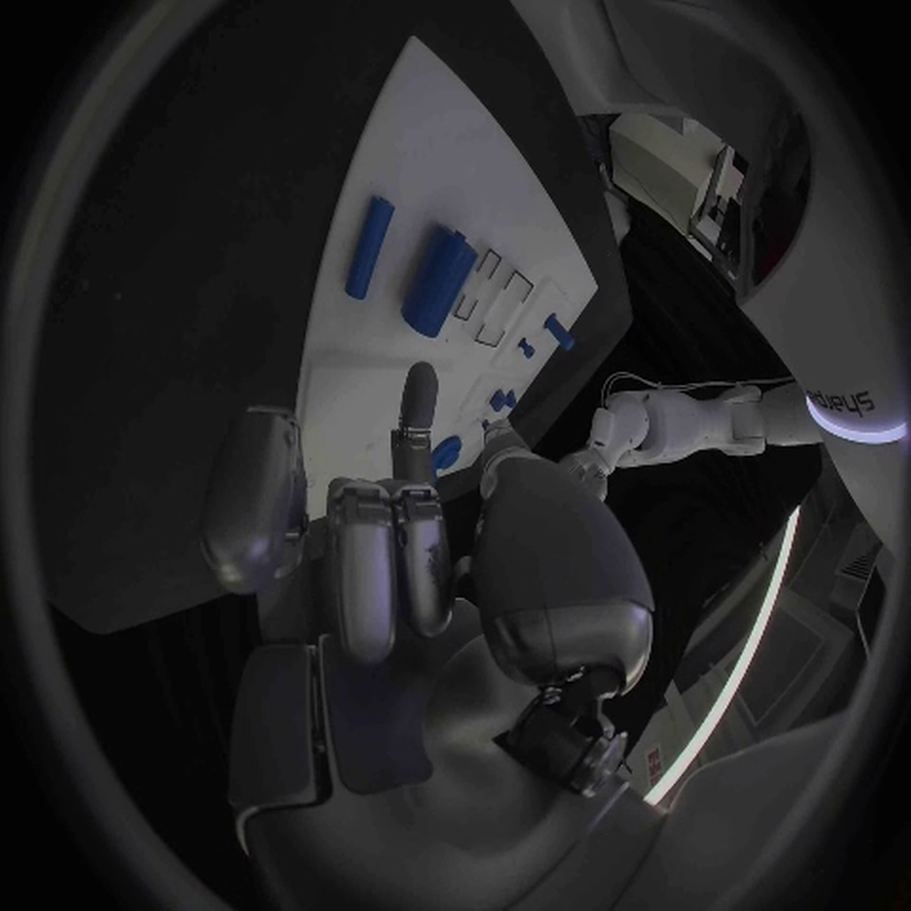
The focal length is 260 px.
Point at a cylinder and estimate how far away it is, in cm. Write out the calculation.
Position in the image: (448, 276)
Opposite edges: (413, 327), (459, 234)
Span in the image = √((459 − 413)² + (327 − 234)²) = 104 px
Physical span ≈ 6.0 cm
Distance = focal length × physical span ÷ span in the image = 260 × 6.0 ÷ 104 = 15.0 cm
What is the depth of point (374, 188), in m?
0.112
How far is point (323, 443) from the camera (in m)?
0.213
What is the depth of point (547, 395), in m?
0.540
